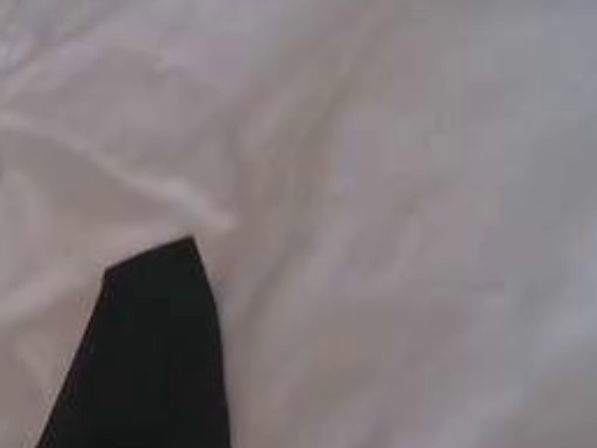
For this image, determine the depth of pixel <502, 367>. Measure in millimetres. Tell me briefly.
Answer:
The z-distance from the camera to pixel <502, 367> is 221 mm.
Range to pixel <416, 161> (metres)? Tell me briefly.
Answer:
The distance from the camera to pixel <416, 161> is 0.275 m.
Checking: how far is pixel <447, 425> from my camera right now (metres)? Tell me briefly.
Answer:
From the viewpoint of this photo, pixel <447, 425> is 0.225 m away.
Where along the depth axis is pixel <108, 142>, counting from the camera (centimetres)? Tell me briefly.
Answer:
Measured from the camera, pixel <108, 142> is 44.2 cm away.
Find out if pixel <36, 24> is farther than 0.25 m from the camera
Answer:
yes
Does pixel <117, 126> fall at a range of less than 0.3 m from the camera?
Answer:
no
